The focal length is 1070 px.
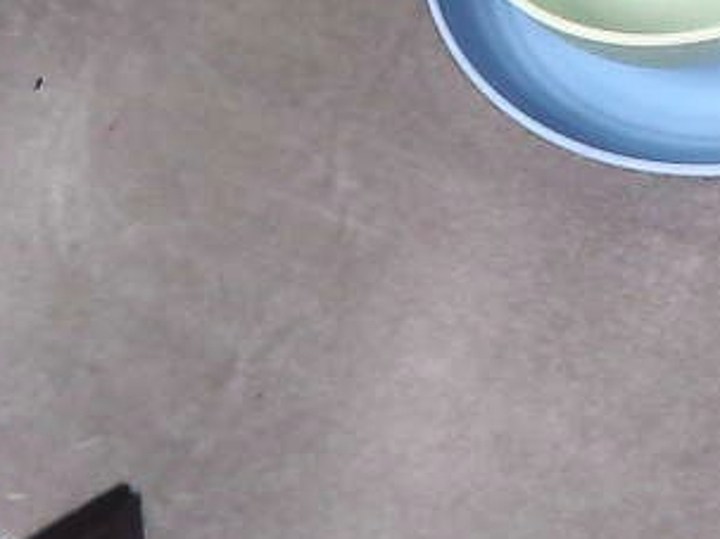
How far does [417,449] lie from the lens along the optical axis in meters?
0.33

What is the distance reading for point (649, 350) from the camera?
30.5cm

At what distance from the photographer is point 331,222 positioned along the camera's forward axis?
1.183 feet

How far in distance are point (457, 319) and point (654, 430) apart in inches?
2.76

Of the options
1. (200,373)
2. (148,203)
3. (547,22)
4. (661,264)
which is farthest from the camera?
(148,203)

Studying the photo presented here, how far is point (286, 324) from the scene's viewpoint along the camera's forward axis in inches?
14.02

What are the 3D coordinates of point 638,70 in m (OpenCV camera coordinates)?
(0.087, -0.062, 0.328)

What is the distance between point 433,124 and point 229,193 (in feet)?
0.25

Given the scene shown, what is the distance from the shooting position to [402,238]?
34.8 cm

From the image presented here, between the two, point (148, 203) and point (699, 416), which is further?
point (148, 203)

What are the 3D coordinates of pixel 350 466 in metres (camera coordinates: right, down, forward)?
(-0.003, 0.061, 0.332)

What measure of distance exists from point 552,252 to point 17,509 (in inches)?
7.92

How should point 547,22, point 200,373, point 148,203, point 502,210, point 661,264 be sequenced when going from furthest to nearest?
point 148,203 → point 200,373 → point 502,210 → point 661,264 → point 547,22

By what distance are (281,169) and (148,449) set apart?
10.4 cm

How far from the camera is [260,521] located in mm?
339

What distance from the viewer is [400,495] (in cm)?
32.3

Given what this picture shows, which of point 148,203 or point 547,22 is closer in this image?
point 547,22

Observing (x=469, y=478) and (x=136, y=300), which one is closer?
(x=469, y=478)

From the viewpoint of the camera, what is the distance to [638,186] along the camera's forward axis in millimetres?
321

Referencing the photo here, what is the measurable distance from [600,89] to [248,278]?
0.13 m

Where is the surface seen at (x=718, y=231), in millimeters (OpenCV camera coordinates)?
(105, -11, 307)

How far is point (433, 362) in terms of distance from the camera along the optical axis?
1.088 ft
